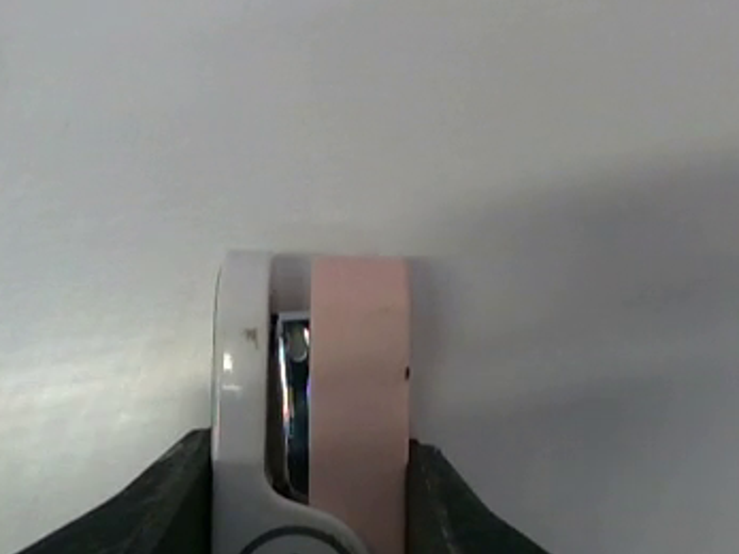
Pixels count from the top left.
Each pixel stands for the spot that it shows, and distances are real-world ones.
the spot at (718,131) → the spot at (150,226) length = 0.10 m
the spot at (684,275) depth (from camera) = 0.15 m
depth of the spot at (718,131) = 0.16 m
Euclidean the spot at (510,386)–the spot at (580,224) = 0.03 m
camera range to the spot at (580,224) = 0.15 m
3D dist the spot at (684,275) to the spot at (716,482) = 0.04 m
